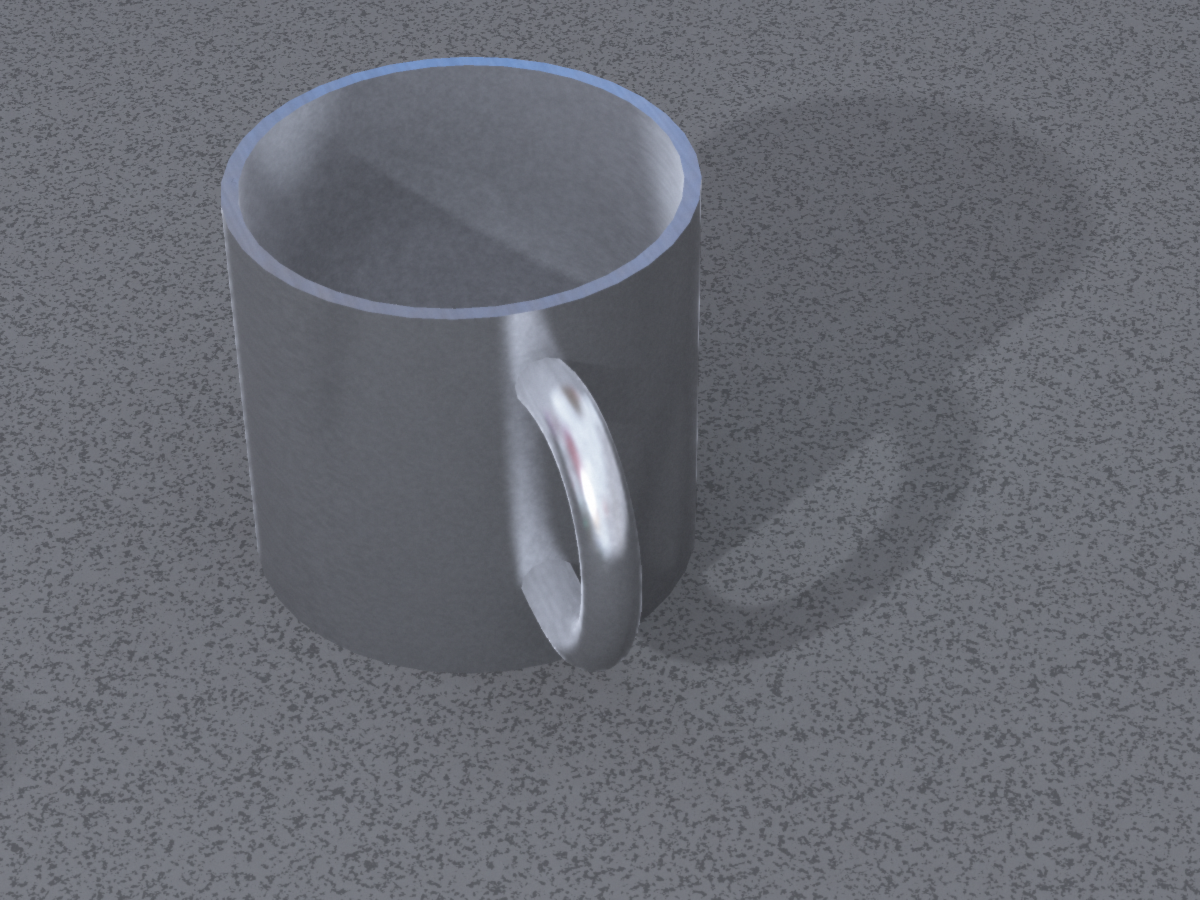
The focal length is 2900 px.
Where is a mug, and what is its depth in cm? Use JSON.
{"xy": [469, 403], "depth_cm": 48.4}
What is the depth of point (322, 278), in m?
0.55
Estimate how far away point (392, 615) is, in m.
0.52
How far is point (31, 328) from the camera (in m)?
0.61
